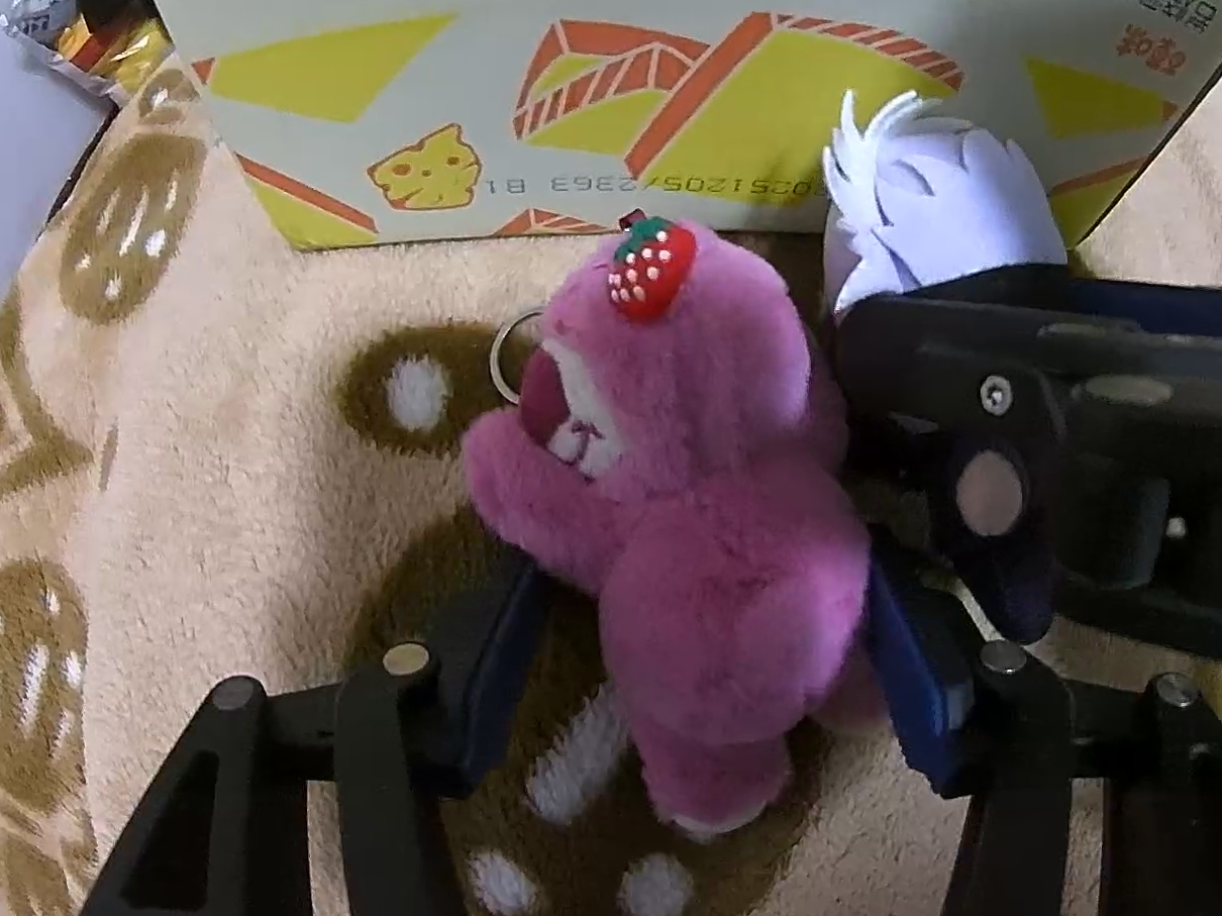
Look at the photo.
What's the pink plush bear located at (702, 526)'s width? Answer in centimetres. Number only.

5.3

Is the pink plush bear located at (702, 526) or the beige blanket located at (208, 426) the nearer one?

pink plush bear

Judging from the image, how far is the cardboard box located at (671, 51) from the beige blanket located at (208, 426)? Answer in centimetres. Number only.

15.0

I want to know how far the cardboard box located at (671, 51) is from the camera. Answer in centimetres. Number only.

10.6

